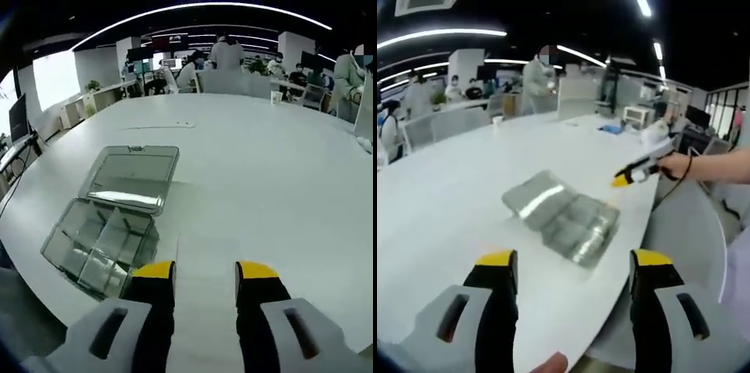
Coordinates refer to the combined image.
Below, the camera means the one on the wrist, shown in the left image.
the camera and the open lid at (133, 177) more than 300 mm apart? No
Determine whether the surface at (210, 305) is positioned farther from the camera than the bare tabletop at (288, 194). No
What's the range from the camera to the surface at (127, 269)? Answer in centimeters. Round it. Looks like 19 cm.
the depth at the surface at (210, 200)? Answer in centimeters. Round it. That's 27 cm.
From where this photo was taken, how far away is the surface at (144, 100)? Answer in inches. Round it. Its depth is about 39 in.
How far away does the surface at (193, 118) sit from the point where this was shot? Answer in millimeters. Roughly 575 mm.
